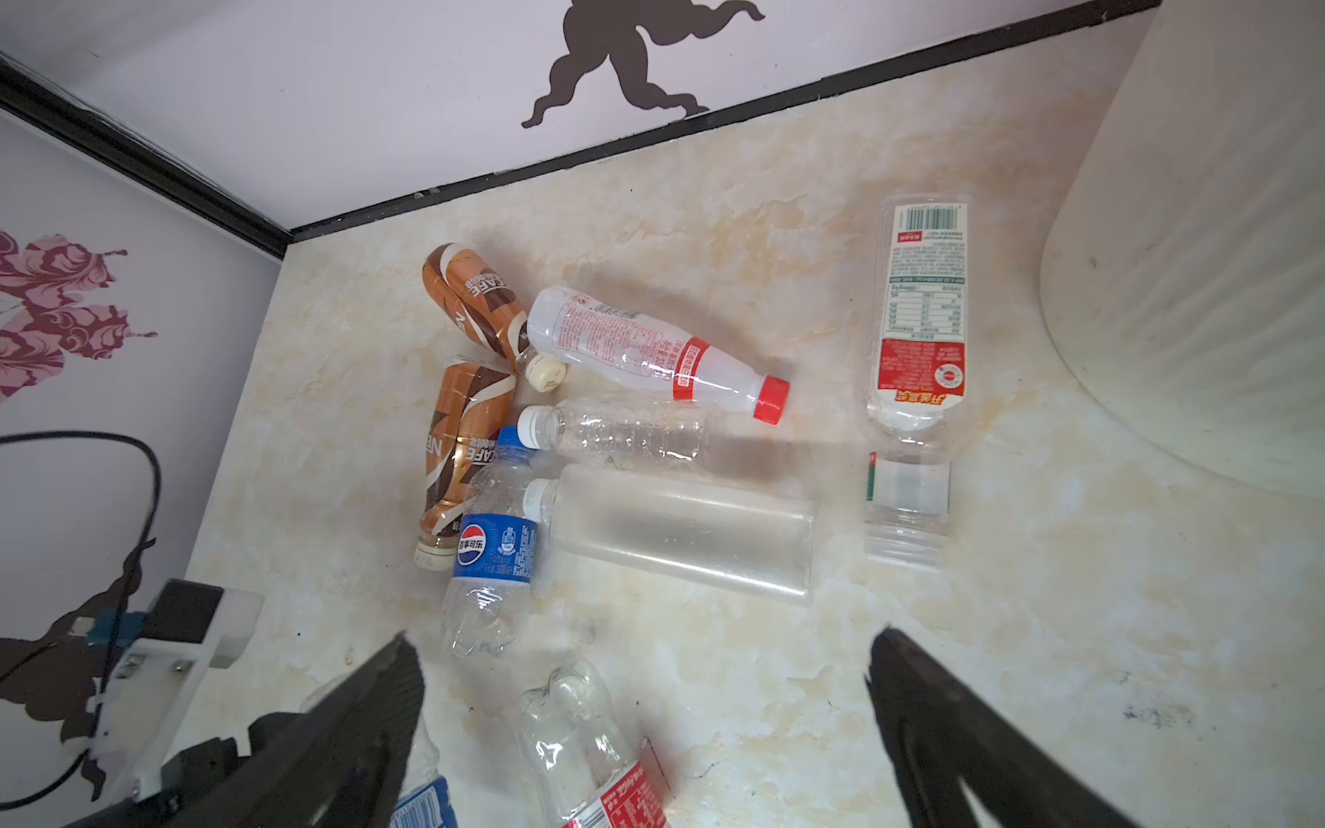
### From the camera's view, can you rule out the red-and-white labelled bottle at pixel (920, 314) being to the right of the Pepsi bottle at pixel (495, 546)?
No.

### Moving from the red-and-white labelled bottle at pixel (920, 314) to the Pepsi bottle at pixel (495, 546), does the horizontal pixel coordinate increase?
No.

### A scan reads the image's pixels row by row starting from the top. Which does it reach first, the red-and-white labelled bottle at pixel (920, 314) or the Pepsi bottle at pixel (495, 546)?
The red-and-white labelled bottle.

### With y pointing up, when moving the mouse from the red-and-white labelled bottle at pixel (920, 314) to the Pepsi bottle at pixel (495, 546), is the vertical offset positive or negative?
Negative.

